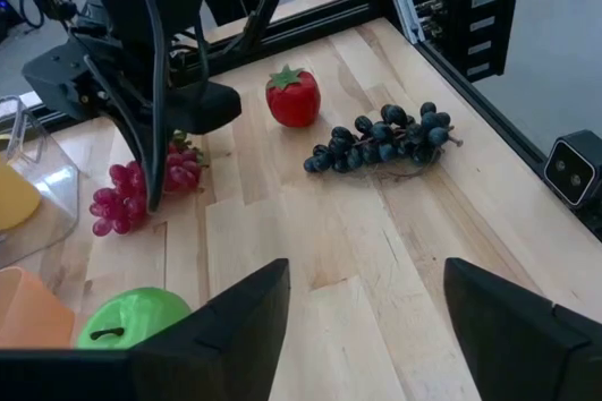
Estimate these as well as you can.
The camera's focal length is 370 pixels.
If a sheet were pulled sideways across the picture so it covered the green apple before the red fruit @ (x=293, y=91), which side would it come from, left or right?
left
To put a marker next to the red fruit @ (x=293, y=91) on the side nearest the green apple, should it go on the left or right of the red fruit @ (x=293, y=91) in the photo?
left
If a second camera were placed far out along the first camera's view direction, facing back at it, which object would it see as closer, the green apple or the red fruit @ (x=293, y=91)?
the red fruit
If they were matching objects, which would take up more pixels in this wrist-camera shot, the green apple or the red fruit @ (x=293, y=91)?
the green apple
